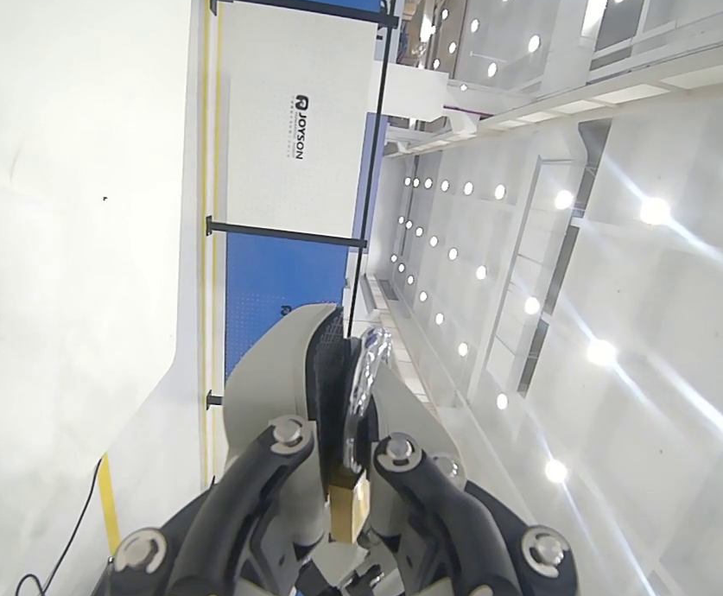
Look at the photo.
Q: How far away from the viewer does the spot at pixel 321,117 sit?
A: 2.91 metres
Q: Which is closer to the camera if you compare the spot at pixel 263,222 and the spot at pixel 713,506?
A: the spot at pixel 263,222
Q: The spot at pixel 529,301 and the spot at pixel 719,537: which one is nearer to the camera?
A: the spot at pixel 719,537
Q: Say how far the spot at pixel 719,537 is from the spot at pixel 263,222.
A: 8.19 metres
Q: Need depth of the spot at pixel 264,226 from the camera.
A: 3.18 metres
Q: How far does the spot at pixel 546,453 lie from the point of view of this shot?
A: 7.89 metres
